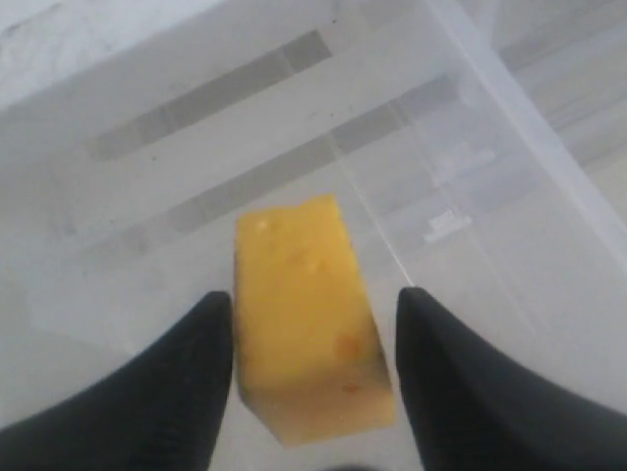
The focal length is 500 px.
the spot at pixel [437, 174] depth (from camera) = 9.5 inches
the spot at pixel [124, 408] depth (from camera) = 2.7 inches
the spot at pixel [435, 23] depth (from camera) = 6.0 inches
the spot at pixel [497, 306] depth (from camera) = 11.9 inches
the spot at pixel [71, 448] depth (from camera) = 2.2 inches
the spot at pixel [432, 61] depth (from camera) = 6.6 inches
